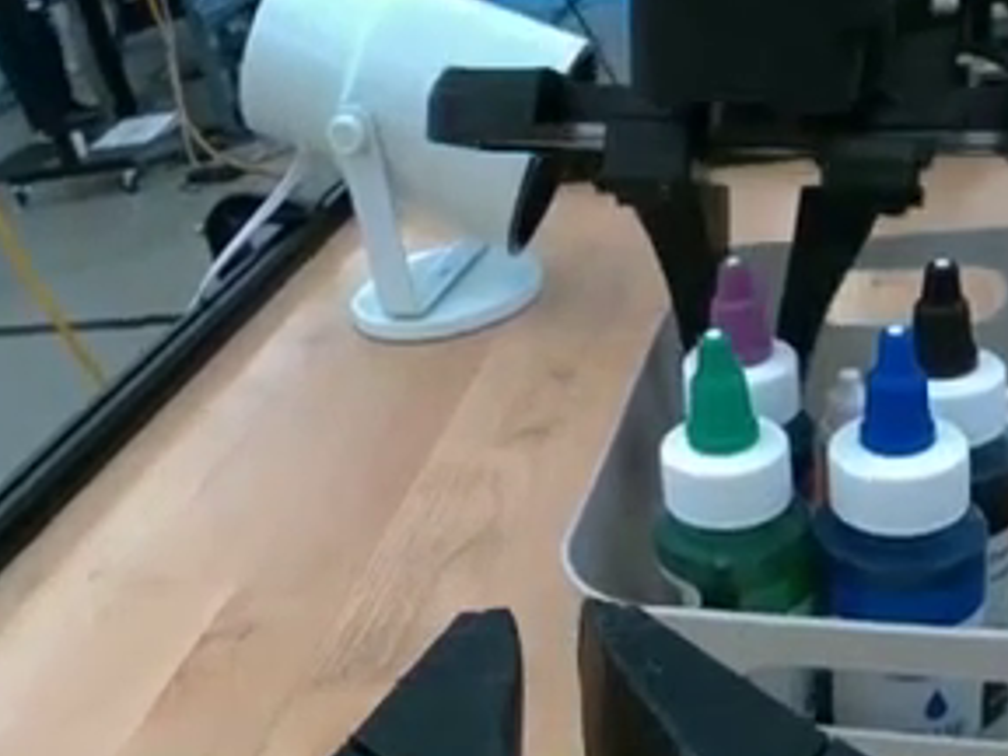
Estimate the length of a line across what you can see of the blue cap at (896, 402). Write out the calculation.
True span ≈ 2.6 cm
Endpoints: (896, 327), (896, 453)
Span in pixels = 453 - 327 = 126 px
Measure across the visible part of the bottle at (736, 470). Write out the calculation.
True span ≈ 2.7 cm
Endpoints: (663, 470), (789, 470)
Span in pixels = 789 - 663 = 126 px
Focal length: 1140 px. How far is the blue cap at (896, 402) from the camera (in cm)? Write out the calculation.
Depth = focal length · true span / span in pixels = 1140 · 2.6 / 126 = 23.5 cm
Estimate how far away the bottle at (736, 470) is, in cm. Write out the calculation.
Depth = focal length · true span / span in pixels = 1140 · 2.7 / 126 = 24.4 cm
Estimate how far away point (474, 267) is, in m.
0.602
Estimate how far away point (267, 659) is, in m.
0.378
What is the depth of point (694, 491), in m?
0.239
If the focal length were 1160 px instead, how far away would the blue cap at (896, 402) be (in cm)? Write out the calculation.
Depth = focal length · true span / span in pixels = 1160 · 2.6 / 126 = 23.9 cm
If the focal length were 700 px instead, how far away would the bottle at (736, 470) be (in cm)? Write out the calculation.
Depth = focal length · true span / span in pixels = 700 · 2.7 / 126 = 15.0 cm
